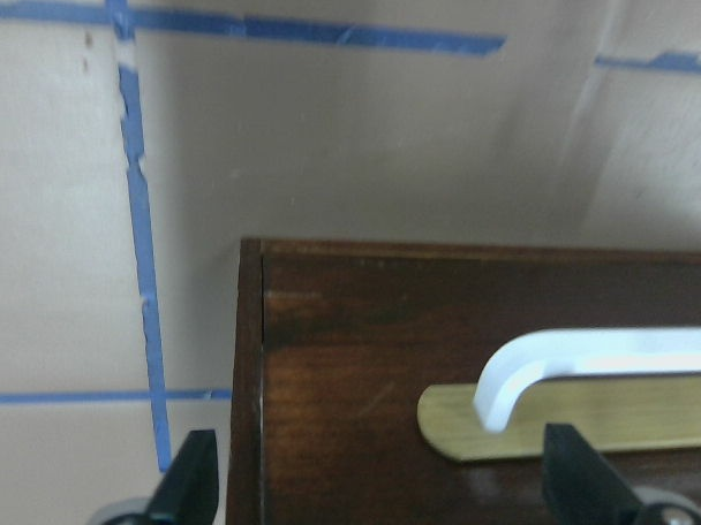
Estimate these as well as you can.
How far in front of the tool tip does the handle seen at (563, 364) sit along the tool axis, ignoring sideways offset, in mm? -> 42 mm
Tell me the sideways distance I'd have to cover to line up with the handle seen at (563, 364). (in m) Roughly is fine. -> 0.07 m to the right
